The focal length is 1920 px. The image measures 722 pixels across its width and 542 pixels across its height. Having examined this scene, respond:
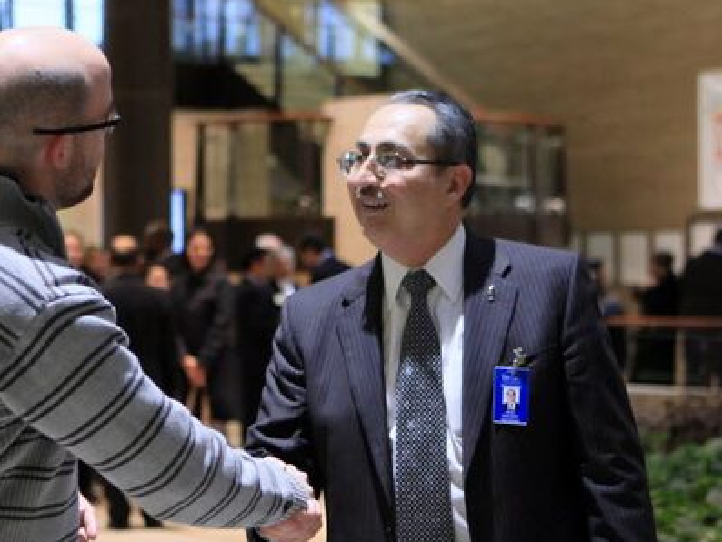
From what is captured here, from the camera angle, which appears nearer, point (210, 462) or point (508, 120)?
point (210, 462)

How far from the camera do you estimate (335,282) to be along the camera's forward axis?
10.9 feet

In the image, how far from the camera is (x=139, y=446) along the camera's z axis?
2.73 meters

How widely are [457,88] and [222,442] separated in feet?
85.2

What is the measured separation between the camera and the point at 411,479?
122 inches

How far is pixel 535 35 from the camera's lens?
27519mm

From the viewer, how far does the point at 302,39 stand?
27.3 m

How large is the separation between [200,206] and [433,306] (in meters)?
20.6

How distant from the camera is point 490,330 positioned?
10.2ft

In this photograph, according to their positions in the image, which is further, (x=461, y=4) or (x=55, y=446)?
(x=461, y=4)

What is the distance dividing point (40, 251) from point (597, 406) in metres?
0.92

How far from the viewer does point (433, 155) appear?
10.3 ft

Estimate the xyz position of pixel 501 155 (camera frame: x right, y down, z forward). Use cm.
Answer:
(168, -138, 2300)

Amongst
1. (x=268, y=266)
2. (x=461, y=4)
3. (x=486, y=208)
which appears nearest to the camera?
(x=268, y=266)

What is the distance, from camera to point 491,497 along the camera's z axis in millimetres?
3039

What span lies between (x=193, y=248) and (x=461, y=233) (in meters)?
11.0

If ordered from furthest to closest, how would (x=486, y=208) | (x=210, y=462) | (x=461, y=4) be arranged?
1. (x=461, y=4)
2. (x=486, y=208)
3. (x=210, y=462)

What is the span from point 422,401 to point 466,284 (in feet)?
0.70

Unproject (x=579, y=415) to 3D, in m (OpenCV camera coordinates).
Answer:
(0.35, 0.23, 3.07)

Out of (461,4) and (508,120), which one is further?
(461,4)

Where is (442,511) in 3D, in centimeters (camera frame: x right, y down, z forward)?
(13, 39, 306)

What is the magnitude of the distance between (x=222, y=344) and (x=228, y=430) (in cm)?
296

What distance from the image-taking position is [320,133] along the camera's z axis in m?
22.9
